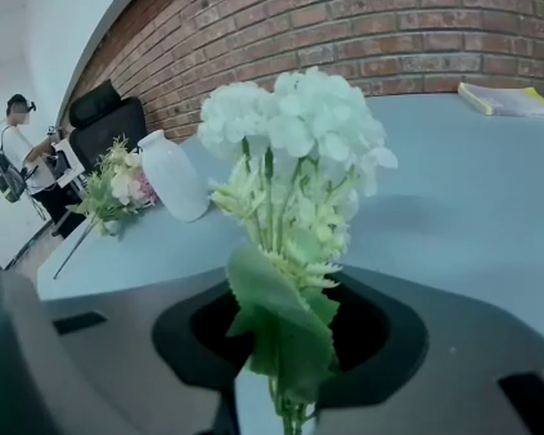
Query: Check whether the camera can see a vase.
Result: Yes
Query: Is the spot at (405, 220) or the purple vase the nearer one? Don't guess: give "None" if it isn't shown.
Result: None
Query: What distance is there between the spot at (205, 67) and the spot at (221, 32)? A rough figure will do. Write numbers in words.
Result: Six inches
